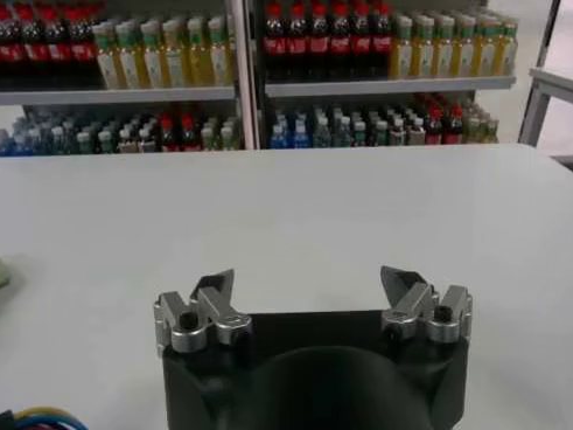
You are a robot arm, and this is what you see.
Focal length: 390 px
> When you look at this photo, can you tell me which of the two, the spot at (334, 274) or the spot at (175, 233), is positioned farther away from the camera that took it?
the spot at (175, 233)
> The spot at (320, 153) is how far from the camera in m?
roughly 0.572 m
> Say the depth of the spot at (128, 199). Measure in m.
roughly 0.478 m
